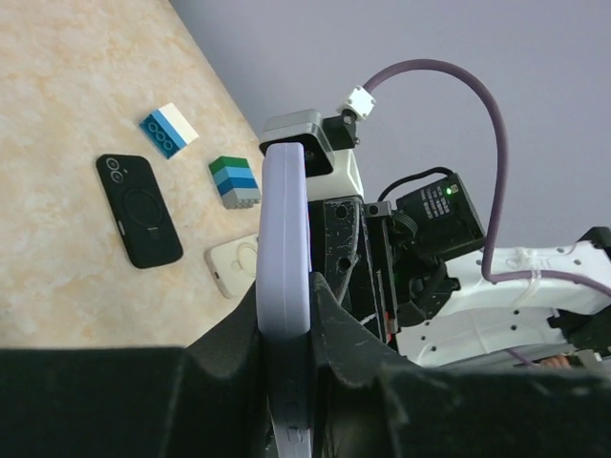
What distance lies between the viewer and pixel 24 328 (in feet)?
1.172

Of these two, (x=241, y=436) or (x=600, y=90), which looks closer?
(x=241, y=436)

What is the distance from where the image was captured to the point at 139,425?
0.030m

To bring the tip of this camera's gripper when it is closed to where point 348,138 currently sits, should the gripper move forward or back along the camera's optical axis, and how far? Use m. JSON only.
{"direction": "forward", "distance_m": 0.121}

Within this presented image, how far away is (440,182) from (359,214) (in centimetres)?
10.4

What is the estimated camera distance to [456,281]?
1.274 ft

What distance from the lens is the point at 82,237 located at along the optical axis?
17.31 inches

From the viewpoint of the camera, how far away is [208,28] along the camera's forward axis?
84.7cm

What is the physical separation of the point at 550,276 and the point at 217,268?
0.396m

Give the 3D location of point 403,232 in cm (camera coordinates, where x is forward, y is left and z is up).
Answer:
(32.1, -7.5, -0.3)

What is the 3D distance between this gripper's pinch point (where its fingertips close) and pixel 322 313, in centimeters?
4.6

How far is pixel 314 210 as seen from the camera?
275 millimetres

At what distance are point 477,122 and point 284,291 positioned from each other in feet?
2.413

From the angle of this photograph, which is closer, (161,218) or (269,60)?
(161,218)

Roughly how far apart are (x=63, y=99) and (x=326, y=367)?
0.553 meters

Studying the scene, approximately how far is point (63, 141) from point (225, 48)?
18.93 inches

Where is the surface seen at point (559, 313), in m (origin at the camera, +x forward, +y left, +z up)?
(0.457, -0.277, -0.092)

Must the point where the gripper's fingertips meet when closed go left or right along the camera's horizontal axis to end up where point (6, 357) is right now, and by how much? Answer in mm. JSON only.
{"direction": "left", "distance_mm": 19}

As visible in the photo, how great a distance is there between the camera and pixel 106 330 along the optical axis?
417mm

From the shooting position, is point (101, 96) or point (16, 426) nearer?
point (16, 426)

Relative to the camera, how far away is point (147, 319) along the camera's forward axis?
46.0 cm

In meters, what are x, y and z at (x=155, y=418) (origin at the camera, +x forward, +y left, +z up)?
(0.031, 0.011, -0.014)

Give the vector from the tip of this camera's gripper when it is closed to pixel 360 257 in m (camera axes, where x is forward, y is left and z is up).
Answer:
(0.115, -0.040, 0.001)

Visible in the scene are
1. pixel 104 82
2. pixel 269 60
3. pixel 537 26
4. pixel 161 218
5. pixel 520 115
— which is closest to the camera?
pixel 161 218

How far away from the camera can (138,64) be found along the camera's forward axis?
0.638m

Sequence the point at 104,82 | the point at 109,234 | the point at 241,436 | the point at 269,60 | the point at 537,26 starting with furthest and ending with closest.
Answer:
the point at 269,60 → the point at 537,26 → the point at 104,82 → the point at 109,234 → the point at 241,436

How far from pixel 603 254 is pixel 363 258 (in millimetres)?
319
